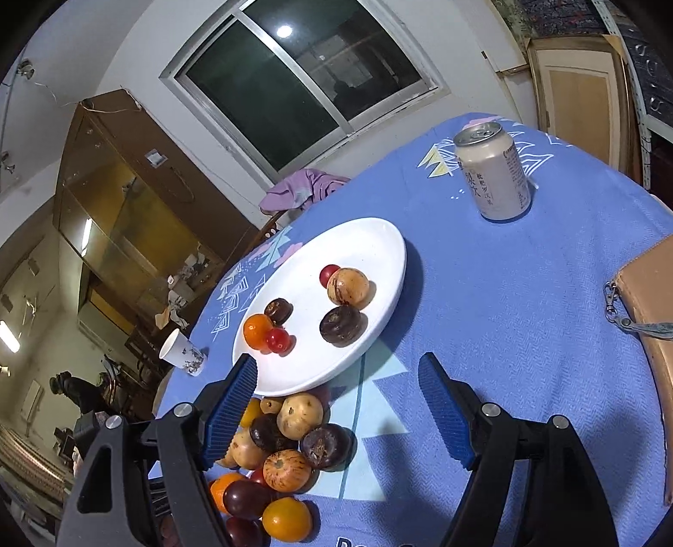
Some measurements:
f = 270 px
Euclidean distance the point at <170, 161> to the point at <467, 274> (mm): 1567
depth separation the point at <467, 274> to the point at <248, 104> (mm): 1061
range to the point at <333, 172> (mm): 1421
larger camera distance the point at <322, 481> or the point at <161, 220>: point at <161, 220>
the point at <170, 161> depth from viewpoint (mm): 1185
